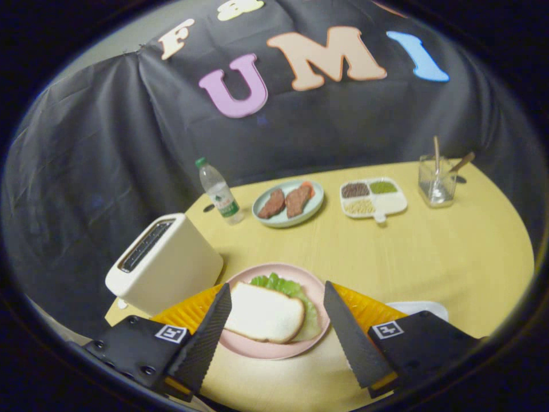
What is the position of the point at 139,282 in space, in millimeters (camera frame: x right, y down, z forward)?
(-198, 124, 198)

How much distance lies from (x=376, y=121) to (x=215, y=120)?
59.3cm

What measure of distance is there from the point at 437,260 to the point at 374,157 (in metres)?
0.49

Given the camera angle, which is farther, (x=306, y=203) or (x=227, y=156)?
(x=227, y=156)

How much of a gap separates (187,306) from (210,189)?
16.36 inches

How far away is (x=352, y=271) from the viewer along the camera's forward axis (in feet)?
0.93

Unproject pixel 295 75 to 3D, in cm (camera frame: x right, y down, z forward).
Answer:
(6.3, -47.7, 45.3)

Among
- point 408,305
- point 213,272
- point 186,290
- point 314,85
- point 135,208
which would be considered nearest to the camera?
point 408,305

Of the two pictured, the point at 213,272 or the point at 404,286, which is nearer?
the point at 404,286

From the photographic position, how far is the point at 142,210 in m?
0.69

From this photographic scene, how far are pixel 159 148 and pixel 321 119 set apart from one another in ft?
2.41

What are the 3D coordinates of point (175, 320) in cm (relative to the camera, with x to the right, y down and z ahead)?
(-5.9, 7.5, 7.7)

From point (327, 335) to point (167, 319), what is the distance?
0.22m

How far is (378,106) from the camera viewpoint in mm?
451

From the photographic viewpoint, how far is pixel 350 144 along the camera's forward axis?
1.931 ft

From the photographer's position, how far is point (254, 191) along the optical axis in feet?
2.20

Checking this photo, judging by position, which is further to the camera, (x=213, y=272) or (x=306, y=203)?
(x=306, y=203)

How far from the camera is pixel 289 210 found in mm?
477

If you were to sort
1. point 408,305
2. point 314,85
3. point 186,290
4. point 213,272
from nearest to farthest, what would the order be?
1. point 408,305
2. point 186,290
3. point 213,272
4. point 314,85

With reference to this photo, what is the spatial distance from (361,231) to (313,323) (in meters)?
0.23

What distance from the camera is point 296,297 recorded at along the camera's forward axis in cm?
24.8

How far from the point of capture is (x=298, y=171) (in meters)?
0.73

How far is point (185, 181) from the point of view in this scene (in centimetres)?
88.8
